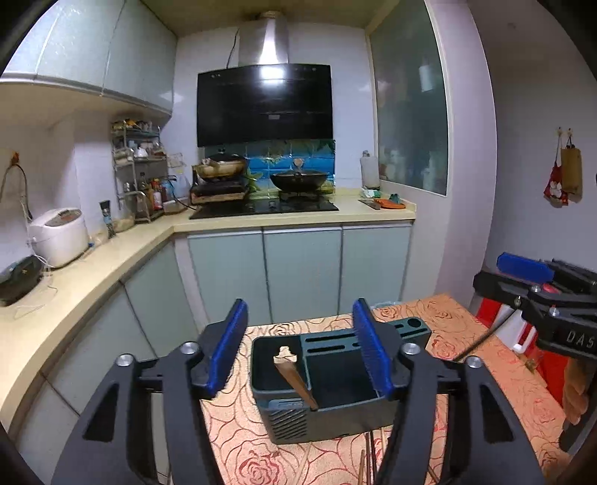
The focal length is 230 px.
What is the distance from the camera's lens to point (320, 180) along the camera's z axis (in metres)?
1.19

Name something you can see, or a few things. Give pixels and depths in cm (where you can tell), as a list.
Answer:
- brown chopstick (295, 379)
- dark green utensil holder (328, 388): 24.3 cm
- rose-patterned tablecloth (239, 440): 24.1 cm

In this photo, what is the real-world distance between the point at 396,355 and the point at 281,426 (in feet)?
0.74

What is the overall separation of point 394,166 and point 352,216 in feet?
1.74

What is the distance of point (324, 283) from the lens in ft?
3.80

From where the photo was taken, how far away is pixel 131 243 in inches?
29.78

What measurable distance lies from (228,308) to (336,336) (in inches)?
40.90

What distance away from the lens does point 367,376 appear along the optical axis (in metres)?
0.24

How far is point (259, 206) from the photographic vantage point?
120.0cm

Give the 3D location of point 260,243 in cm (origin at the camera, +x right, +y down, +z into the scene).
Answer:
(-17.0, -1.7, 105.0)

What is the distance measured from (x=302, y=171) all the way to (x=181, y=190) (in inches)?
31.52

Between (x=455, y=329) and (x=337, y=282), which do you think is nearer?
(x=455, y=329)

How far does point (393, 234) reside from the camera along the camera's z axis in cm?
109.2

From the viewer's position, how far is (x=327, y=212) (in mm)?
1059

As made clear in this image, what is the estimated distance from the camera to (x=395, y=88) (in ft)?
3.34

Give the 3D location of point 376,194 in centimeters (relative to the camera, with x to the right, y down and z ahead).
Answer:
(51.3, -34.2, 141.0)

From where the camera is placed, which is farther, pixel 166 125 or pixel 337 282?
pixel 166 125

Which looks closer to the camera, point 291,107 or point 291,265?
point 291,265
